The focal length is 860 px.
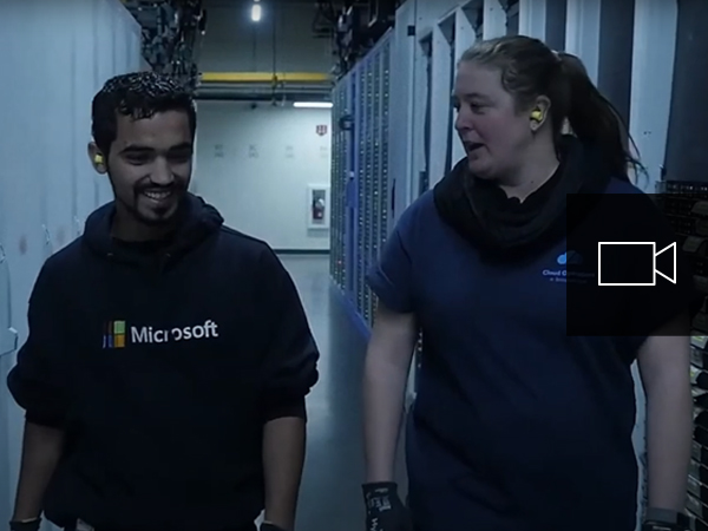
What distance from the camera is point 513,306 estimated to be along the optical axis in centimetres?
138

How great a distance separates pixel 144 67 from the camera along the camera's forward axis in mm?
5777

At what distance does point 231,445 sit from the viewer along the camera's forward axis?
1364mm

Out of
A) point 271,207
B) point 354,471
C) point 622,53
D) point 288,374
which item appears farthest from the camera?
point 271,207

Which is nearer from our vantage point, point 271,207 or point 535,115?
point 535,115

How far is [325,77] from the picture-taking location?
41.9ft

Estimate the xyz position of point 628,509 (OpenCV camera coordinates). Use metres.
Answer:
(0.46, 0.41, 1.45)

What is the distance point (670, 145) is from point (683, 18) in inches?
13.6

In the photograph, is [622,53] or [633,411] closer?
[633,411]

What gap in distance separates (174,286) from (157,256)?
53 mm

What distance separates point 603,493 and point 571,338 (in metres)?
0.27

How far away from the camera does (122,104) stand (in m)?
1.35

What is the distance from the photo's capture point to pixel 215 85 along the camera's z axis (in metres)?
12.9

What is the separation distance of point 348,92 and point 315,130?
542 cm

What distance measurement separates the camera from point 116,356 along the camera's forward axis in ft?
4.38

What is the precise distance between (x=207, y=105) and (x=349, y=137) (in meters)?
5.93

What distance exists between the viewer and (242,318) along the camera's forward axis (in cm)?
136

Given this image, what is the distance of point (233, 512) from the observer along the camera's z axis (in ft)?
4.48

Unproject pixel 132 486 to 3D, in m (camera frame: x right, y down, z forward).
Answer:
(-0.34, 0.34, 1.33)

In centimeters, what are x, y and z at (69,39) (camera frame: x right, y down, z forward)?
(-104, -83, 314)

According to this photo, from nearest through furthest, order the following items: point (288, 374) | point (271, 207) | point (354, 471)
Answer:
point (288, 374) < point (354, 471) < point (271, 207)

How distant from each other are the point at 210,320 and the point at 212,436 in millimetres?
182

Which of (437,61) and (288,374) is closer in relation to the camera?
(288,374)
